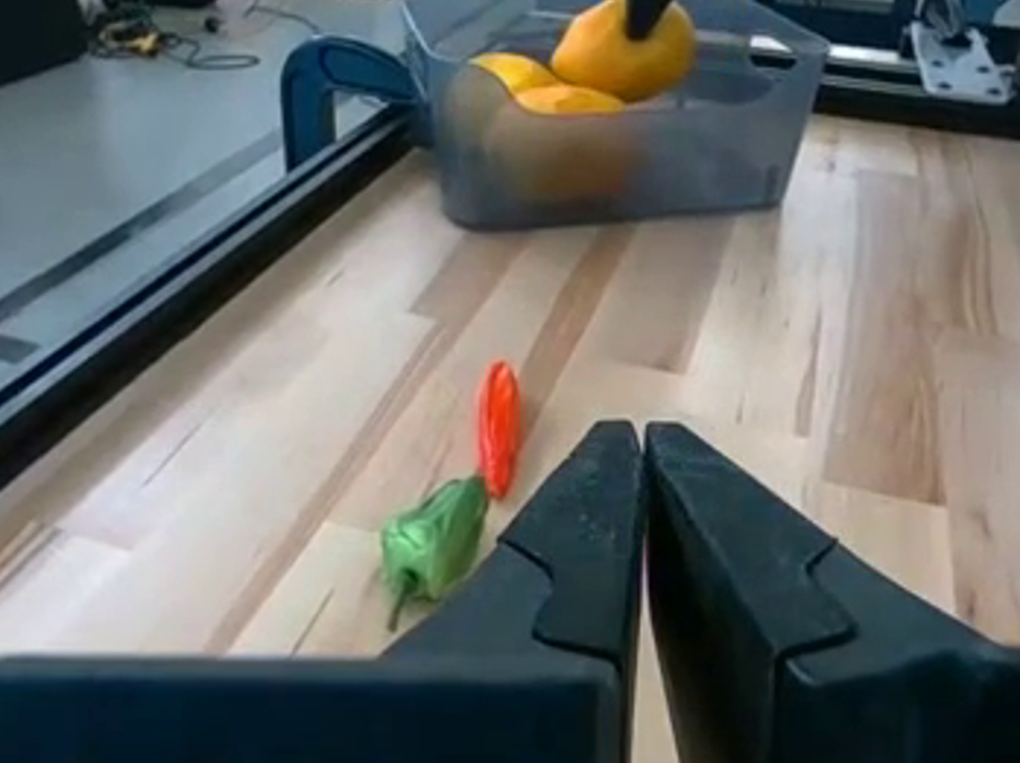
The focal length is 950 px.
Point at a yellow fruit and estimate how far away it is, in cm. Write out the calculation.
Pixel: (603, 62)
Opposite edges: (561, 42), (689, 57)
Size in the image = sqrt((689 - 561)**2 + (57 - 42)**2) = 129 px
Physical size ~ 6.4 cm
Distance from the camera = focal length * physical size / size in the image = 950 * 6.4 / 129 = 47.1 cm
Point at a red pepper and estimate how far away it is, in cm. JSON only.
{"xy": [501, 404], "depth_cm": 31.4}
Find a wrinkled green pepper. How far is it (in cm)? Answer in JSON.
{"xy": [428, 536], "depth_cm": 24.5}
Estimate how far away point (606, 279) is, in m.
0.414
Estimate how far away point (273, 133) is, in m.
2.952
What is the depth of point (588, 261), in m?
0.430
